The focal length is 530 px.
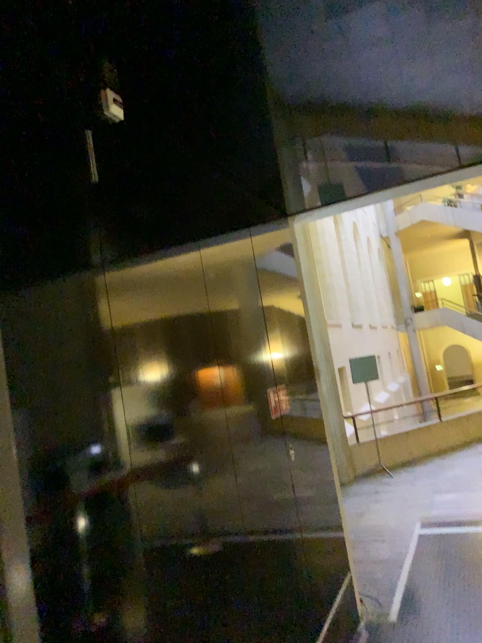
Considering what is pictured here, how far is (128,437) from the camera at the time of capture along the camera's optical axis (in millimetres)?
1614

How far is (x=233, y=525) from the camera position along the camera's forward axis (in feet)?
7.04

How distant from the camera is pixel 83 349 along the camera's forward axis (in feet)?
4.82

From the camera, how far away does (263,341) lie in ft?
9.94

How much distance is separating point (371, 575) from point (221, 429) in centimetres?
317

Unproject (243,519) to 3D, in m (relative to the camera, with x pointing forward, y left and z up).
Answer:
(2.23, -0.02, -0.86)

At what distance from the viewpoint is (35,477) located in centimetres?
120

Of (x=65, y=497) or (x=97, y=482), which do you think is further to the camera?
(x=97, y=482)

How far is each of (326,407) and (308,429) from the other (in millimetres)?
411

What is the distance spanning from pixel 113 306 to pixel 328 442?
265 centimetres

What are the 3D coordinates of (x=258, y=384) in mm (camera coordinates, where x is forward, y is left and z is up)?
(2842, -100, -372)

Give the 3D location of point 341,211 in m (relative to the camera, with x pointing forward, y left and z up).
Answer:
(3.80, -0.73, 0.74)

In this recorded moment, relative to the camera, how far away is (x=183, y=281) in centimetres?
212

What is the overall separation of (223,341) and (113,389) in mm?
889

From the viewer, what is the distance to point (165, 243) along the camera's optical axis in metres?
2.06

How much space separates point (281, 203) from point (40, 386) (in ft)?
9.53

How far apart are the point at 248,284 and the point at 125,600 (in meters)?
1.71

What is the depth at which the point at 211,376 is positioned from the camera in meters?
2.13

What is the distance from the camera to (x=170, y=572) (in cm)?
168
